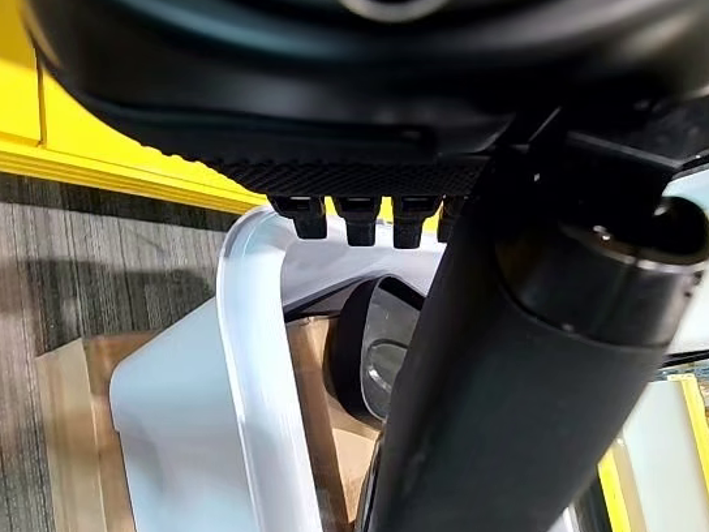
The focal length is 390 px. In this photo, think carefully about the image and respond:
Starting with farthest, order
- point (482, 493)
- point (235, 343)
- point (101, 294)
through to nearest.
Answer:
point (101, 294) → point (235, 343) → point (482, 493)

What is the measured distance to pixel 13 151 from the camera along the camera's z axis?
362 millimetres

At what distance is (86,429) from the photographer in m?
0.437

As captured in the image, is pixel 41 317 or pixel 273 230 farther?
pixel 41 317

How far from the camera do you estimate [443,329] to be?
6.5 centimetres

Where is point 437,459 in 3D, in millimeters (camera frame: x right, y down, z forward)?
(15, 35, 69)

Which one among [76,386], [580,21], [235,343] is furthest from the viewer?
[76,386]

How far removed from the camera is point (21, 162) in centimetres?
38.8

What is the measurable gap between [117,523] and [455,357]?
47.7 centimetres

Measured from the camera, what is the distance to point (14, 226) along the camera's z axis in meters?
0.507

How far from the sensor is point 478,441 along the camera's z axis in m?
0.065

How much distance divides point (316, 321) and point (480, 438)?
28.6cm

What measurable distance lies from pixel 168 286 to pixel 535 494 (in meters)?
0.635

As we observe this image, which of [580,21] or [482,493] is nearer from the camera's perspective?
[580,21]

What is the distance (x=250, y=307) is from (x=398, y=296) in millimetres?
156

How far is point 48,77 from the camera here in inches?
14.92

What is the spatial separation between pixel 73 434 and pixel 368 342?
365 mm

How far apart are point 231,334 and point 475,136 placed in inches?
7.54

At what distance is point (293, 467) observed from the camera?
201mm

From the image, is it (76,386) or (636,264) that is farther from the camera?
(76,386)

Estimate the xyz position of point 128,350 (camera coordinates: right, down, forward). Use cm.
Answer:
(-23.6, 8.9, 43.9)

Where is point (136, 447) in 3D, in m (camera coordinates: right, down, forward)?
(-0.201, 0.170, 0.386)

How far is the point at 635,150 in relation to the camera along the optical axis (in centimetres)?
5.3
